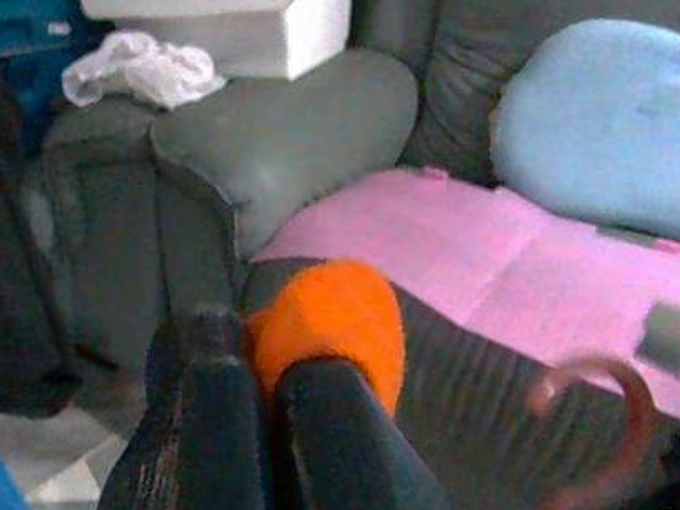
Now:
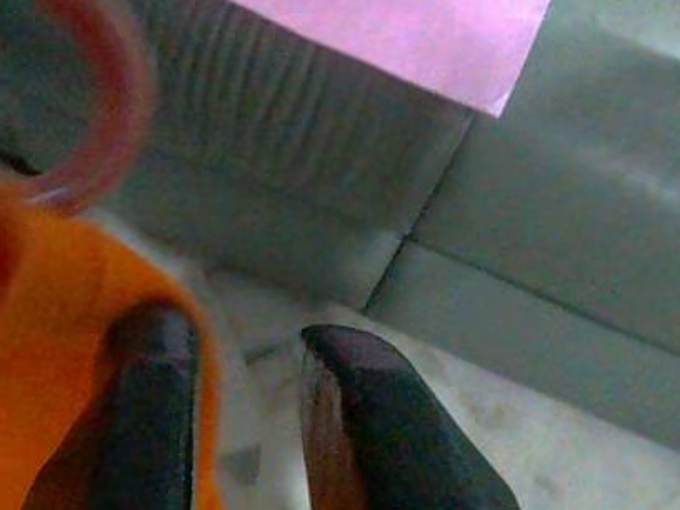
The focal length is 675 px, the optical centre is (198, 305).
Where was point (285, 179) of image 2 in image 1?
[533, 473]
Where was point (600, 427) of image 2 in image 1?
out of view
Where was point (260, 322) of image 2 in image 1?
out of view
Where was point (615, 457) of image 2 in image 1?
out of view
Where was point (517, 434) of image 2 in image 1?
out of view
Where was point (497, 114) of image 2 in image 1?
out of view
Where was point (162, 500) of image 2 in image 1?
on the gripper
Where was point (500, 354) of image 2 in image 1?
out of view
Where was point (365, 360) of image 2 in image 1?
on the gripper
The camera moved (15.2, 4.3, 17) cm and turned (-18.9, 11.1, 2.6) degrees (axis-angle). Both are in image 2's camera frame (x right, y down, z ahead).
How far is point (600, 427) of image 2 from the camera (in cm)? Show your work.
In image 1: out of view, so can't triangulate
Depth by eye ≈ 89.7 cm
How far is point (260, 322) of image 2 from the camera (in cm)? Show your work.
In image 1: out of view, so can't triangulate
Depth by eye ≈ 95.3 cm
